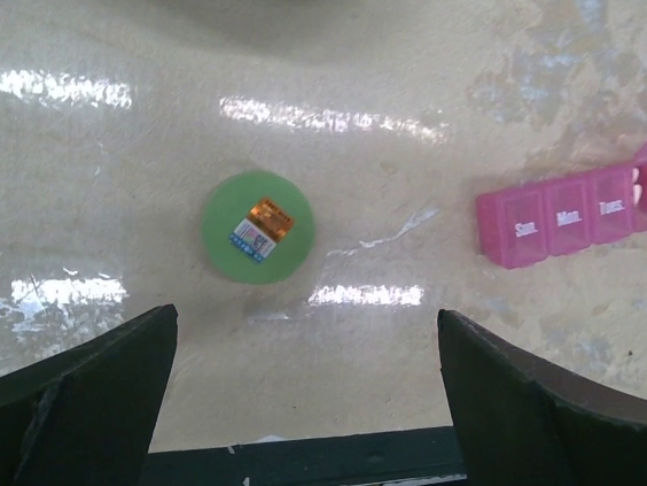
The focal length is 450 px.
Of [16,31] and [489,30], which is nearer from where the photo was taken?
[16,31]

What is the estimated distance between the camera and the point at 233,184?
187 mm

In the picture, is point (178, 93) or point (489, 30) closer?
point (178, 93)

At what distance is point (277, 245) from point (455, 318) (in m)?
0.09

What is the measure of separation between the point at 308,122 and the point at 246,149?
0.105ft

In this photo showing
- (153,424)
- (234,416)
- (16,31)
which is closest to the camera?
(153,424)

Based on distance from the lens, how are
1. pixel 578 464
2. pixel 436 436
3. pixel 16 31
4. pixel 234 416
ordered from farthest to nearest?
pixel 436 436 > pixel 234 416 > pixel 16 31 > pixel 578 464

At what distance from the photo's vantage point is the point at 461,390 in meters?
0.12

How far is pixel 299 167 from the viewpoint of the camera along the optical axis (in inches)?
8.38

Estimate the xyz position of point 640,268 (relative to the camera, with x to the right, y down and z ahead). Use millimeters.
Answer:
(200, 16, 276)

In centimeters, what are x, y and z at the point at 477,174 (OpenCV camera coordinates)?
(8.2, -3.7, 23.7)

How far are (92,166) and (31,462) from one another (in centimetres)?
14.2

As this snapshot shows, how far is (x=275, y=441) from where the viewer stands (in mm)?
230

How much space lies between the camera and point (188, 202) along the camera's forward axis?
0.20 metres

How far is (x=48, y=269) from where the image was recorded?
19.1 centimetres

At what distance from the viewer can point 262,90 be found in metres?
0.20

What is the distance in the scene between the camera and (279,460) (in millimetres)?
232

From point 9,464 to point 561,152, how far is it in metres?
0.27

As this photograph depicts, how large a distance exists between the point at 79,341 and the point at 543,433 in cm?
19.0

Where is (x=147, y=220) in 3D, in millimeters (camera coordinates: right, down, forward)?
(-78, -10, 198)

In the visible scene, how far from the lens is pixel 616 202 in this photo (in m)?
0.24

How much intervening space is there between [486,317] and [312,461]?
0.12 metres
